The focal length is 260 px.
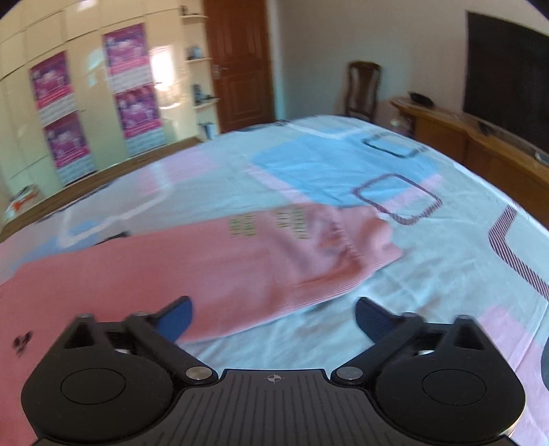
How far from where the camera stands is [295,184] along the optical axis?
0.378m

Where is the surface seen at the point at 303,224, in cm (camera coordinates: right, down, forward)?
(3.4, -1.5, 30.4)

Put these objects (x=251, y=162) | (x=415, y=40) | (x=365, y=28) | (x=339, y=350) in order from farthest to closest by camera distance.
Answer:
(x=365, y=28) > (x=415, y=40) > (x=251, y=162) > (x=339, y=350)

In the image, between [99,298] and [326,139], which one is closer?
[99,298]

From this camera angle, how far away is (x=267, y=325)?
0.697 feet

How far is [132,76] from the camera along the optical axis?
1.693 m

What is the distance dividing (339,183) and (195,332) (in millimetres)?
283

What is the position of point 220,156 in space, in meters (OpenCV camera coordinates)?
(-0.110, -0.165, 0.494)

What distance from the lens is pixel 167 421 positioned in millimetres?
39

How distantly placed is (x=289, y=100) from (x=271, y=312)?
10.910ft

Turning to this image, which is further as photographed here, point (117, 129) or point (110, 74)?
point (117, 129)

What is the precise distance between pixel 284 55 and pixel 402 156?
3.094 meters

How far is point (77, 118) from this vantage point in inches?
62.55

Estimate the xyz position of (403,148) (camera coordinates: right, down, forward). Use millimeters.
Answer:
(251, -173, 433)

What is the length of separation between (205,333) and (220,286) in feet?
0.174

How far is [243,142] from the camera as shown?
0.538 m

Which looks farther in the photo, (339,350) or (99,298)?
(99,298)

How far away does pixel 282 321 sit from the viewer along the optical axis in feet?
0.702

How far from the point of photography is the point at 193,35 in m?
1.987

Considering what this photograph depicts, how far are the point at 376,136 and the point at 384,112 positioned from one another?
181.7 centimetres

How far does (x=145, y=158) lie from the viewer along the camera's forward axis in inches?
62.96

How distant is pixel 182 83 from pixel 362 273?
2.524 meters

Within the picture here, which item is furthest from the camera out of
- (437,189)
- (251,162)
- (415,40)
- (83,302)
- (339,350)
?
(415,40)
